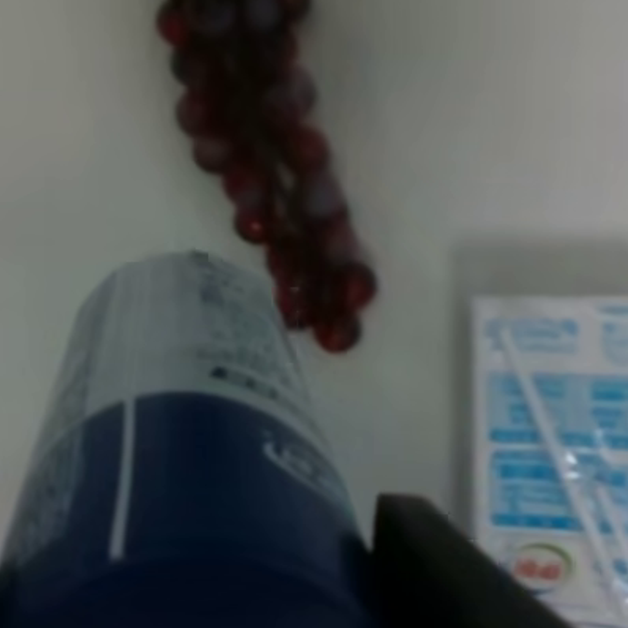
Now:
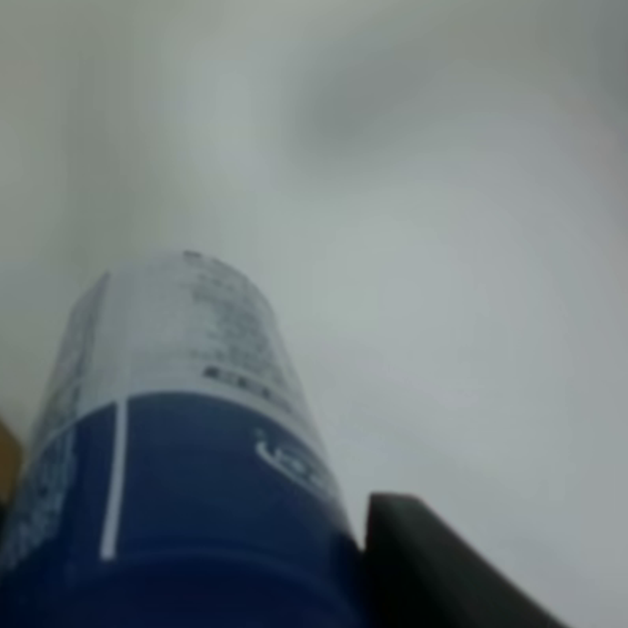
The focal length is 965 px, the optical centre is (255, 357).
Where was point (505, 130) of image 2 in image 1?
[52, 83]
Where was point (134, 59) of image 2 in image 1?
out of view
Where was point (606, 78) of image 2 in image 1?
[124, 28]
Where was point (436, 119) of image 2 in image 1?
out of view
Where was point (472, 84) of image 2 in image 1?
[18, 44]
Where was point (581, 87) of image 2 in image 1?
[106, 39]
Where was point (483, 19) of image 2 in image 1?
out of view
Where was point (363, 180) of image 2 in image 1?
out of view
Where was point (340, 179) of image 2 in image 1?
out of view
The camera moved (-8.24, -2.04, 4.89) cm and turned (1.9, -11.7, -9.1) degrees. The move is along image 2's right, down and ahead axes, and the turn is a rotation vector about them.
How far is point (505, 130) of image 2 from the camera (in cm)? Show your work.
Same point in image 1: (52, 83)
Lens distortion: small
Without the rotation = (52, 83) rotated by (-1.9, 11.7, 9.1) degrees = (294, 109)
Shift in x = 294 - 505 = -211 px
Pixels from centre = 294 - 255 = 39 px
Depth = (focal length · move right - pixels from centre · move ahead) / shift = (965 · (-8.24) - 39 · 4.89) / (-211) = (-7951.6 - 190.71) / (-211) = -8142.31 / (-211) = 38.6 cm
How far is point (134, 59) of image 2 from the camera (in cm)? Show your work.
Same point in image 1: out of view, so can't triangulate
Estimated depth ≈ 49.9 cm
